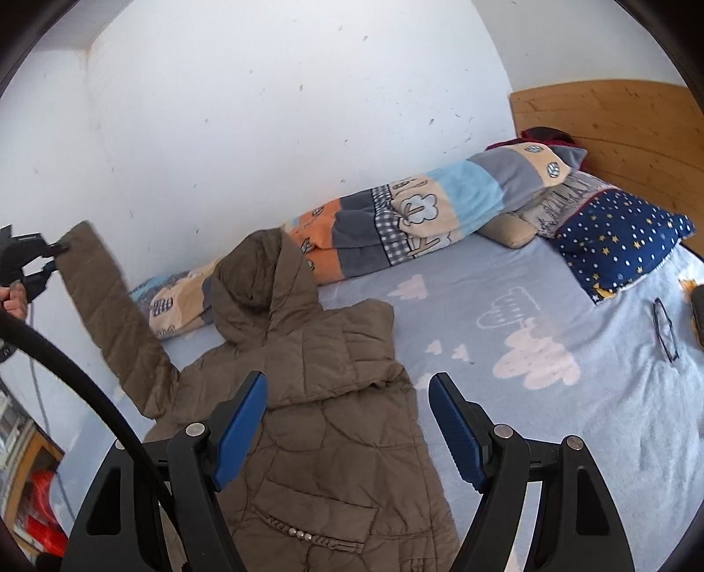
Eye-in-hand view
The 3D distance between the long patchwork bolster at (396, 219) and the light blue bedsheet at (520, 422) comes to 0.50 meters.
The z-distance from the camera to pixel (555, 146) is 0.45 meters.
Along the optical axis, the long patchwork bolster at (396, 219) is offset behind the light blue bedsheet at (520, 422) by 0.37 meters.
